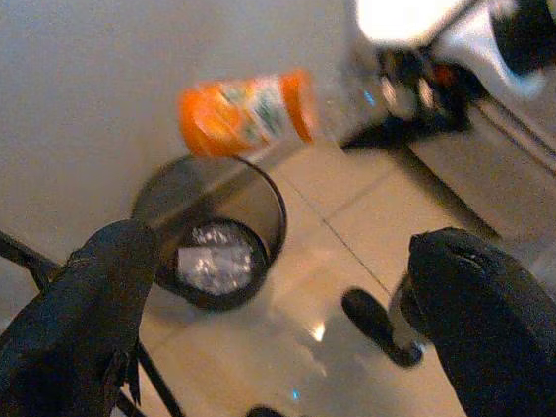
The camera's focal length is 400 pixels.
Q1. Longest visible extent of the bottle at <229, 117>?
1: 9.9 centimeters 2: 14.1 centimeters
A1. 1

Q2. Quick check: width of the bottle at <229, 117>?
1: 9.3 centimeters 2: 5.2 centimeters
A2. 2

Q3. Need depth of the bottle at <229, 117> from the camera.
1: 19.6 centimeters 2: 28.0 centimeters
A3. 2

